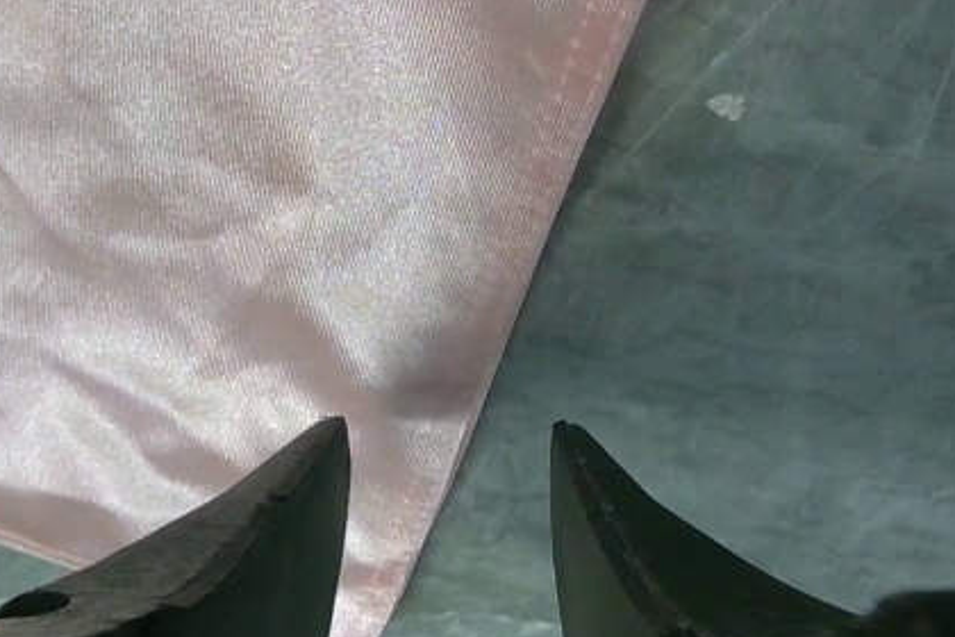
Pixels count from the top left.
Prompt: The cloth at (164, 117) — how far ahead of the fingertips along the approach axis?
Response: Roughly 33 mm.

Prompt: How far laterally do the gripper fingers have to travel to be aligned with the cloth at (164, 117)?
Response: My estimate is 44 mm left.

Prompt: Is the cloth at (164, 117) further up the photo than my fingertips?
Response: Yes.

